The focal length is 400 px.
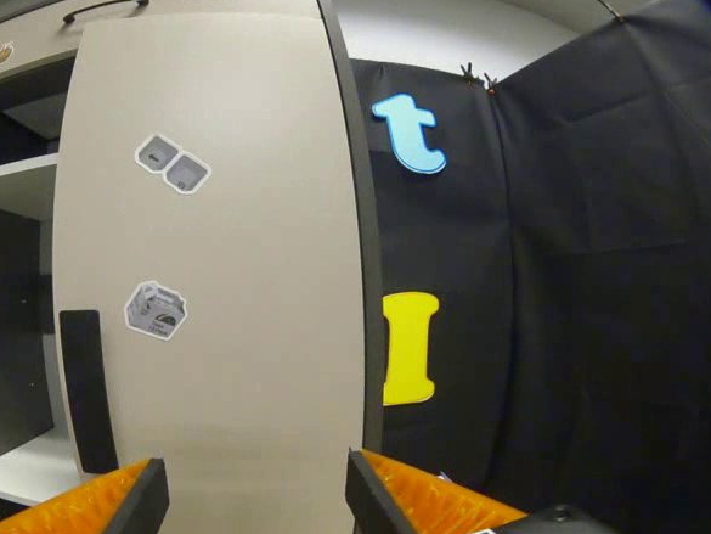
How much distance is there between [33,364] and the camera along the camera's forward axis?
1.516ft

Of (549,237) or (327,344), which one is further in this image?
(549,237)

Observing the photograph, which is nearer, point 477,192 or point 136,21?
point 136,21

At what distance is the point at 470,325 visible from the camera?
989 mm

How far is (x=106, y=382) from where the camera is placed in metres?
0.245

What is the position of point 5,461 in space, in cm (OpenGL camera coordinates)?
(-46.1, -31.6, -30.7)

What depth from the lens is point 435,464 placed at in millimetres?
934

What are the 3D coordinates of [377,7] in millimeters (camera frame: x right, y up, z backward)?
(221, 1400, -1501)

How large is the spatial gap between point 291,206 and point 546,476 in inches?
39.27

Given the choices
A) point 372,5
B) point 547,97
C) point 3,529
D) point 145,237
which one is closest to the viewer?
point 3,529

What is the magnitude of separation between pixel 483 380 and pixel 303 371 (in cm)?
83.7

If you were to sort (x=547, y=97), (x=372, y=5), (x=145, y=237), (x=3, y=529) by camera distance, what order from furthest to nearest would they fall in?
(x=372, y=5) > (x=547, y=97) > (x=145, y=237) > (x=3, y=529)

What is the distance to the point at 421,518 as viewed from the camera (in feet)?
0.300

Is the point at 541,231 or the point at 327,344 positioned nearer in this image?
the point at 327,344

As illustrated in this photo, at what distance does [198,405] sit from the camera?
0.265 metres

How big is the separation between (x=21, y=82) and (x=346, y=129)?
1.395 feet

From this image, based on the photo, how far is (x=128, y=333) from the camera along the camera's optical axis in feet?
0.836

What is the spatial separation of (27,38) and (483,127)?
1.154 metres

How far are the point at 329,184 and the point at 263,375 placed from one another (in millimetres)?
180

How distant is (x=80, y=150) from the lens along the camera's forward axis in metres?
0.256

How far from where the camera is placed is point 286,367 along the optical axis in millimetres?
286

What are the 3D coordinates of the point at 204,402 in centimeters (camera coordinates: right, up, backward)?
(-11.2, -12.0, -26.7)

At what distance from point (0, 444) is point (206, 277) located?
0.472 metres
